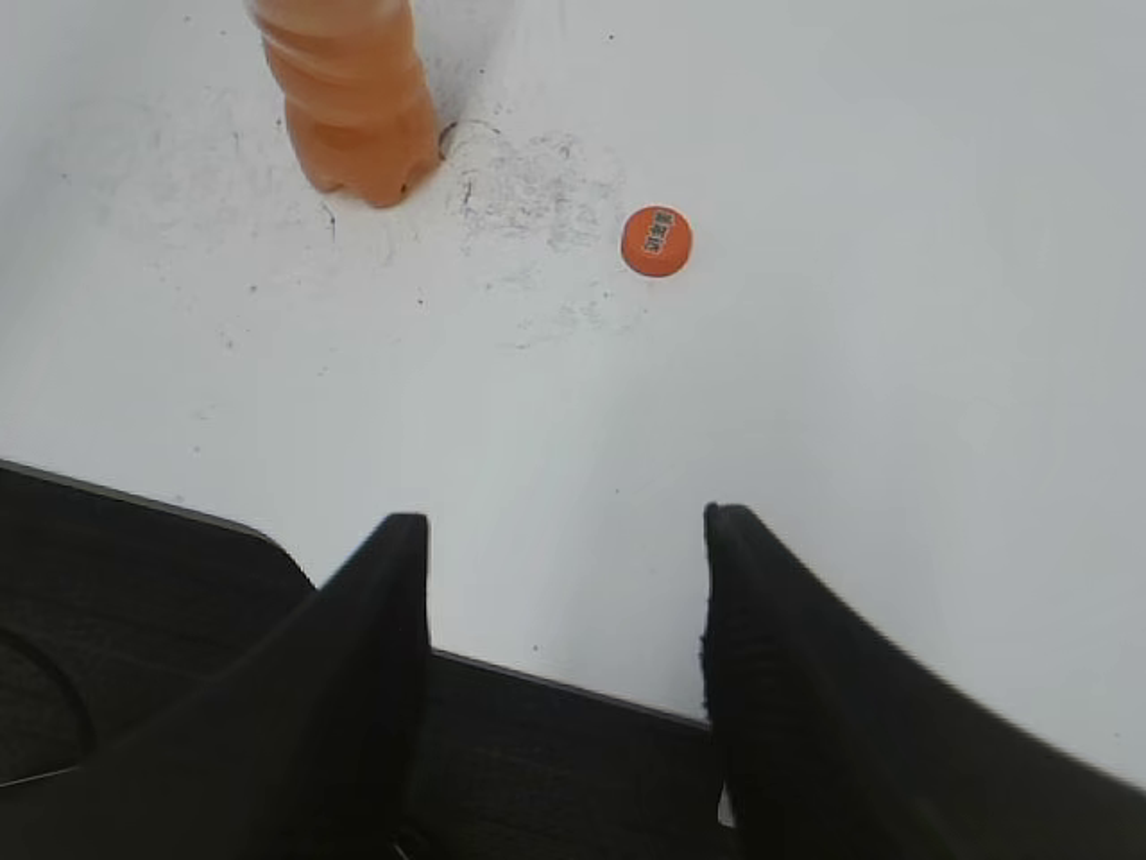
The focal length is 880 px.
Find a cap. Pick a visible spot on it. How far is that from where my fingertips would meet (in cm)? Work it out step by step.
Where the fingertips would meet: at (568, 582), depth ≈ 12.1 cm
Cap: at (658, 242), depth ≈ 35.7 cm
Ahead = object depth - fingertip depth = 35.7 - 12.1 = 23.6 cm
Right of the fingertips ≈ 3.4 cm
Down from the fingertips ≈ -8.8 cm
Distance = √(ahead² + right² + down²) = √(23.6² + 3.4² + (-8.8)²) = 25.4 cm
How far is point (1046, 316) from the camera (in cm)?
35.5
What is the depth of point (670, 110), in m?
0.40
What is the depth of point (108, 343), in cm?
34.4
